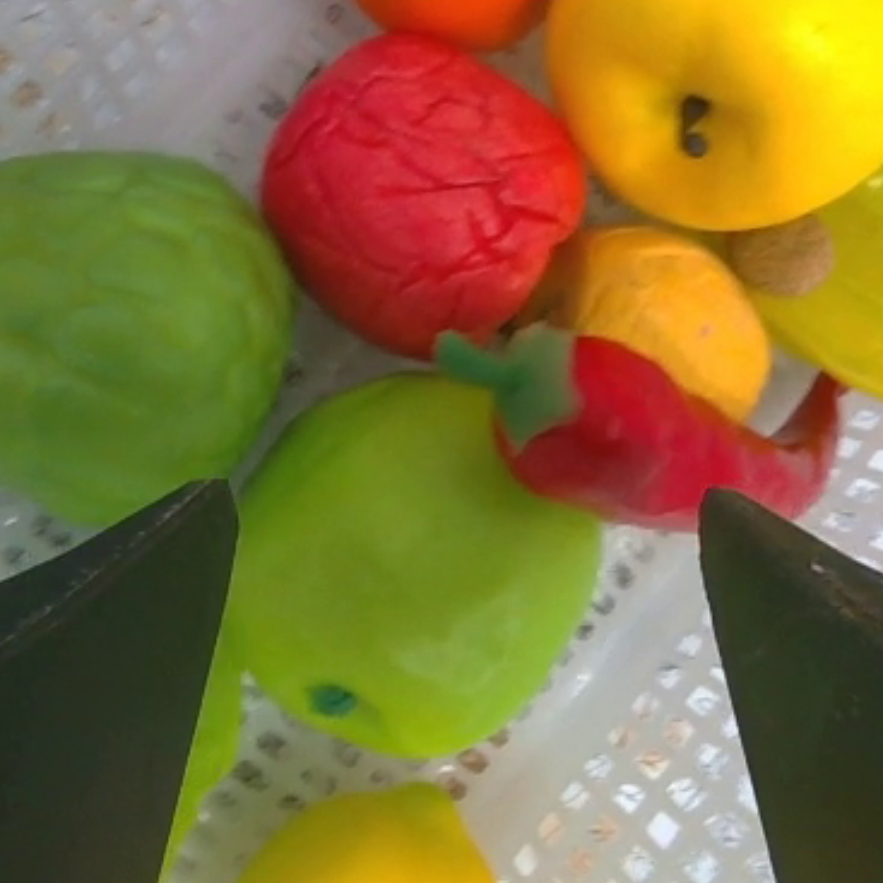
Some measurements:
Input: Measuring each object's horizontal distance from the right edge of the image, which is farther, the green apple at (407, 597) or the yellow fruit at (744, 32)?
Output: the green apple
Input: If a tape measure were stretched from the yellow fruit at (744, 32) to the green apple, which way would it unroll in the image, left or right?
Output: left
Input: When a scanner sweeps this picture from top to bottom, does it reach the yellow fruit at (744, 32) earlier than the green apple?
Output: yes
